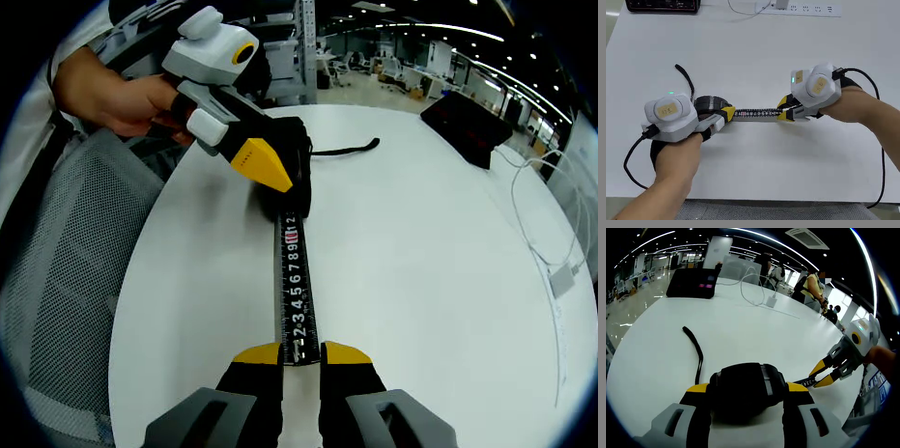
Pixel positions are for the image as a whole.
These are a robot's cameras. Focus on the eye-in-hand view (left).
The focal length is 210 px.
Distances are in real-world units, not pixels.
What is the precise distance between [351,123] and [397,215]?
9.88 inches

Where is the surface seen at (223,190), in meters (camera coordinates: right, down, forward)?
(-0.096, -0.043, 0.244)

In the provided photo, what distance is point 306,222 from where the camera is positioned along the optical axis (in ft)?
0.665

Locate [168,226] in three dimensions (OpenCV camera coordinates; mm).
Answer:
(-159, 0, 213)

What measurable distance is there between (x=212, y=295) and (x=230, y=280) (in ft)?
0.073

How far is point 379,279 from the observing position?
0.523 feet

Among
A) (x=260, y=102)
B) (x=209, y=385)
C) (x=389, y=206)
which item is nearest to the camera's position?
(x=209, y=385)

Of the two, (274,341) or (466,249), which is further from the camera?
(466,249)

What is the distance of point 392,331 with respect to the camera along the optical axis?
13.0 cm

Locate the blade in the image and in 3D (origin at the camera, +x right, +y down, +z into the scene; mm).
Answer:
(292, 275), at (-4, 35, 134)

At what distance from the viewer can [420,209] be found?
209mm

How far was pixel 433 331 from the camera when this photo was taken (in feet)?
0.406

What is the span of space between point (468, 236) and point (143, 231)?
1.334ft

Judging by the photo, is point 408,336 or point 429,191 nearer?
point 408,336

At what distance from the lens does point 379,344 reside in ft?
0.409

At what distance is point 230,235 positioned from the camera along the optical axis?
0.648 feet

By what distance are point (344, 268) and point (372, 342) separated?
67 mm

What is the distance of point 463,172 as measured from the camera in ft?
0.876
